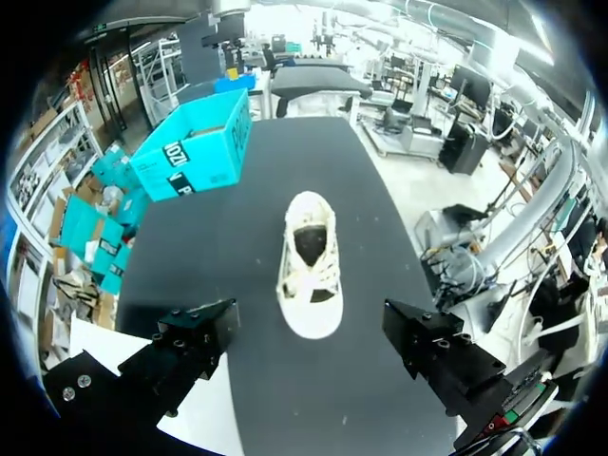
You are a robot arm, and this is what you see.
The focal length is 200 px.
Looking at this photo, what's the depth of the spot at pixel 243,201?
Answer:
0.446 m
For the spot at pixel 326,282 and the spot at pixel 440,125, whose distance to the camera is larger?
Answer:
The spot at pixel 440,125
Range to the spot at pixel 182,260?
Answer:
0.352 m
How far is the spot at pixel 371,313 from where the picture was taken?
Answer:
0.313 m
So which is further, the spot at pixel 399,191 or the spot at pixel 273,187?
Answer:
The spot at pixel 399,191
Distance of the spot at pixel 243,201 relative to the spot at pixel 273,187?
Answer:
0.081 m
